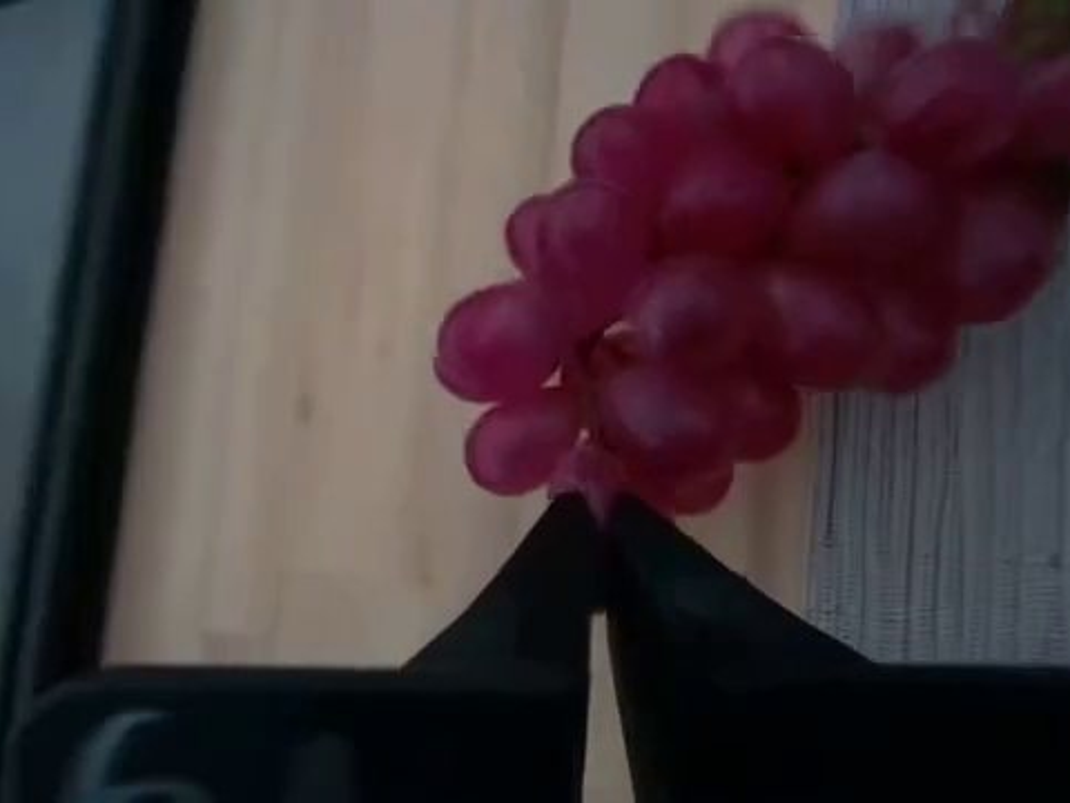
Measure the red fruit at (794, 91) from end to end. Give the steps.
Actual span ≈ 2.0 cm
Endpoints: (770, 43), (830, 163)
Span in pixels = √((830 − 770)² + (163 − 43)²) = 134 px
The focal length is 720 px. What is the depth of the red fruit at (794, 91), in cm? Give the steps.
Depth = focal length × actual span / span in pixels = 720 × 2.0 / 134 = 10.7 cm
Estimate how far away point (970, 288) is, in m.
0.11
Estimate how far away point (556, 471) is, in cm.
11.5
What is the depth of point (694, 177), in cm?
10.9
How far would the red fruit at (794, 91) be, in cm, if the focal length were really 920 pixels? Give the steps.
Depth = focal length × actual span / span in pixels = 920 × 2.0 / 134 = 13.7 cm
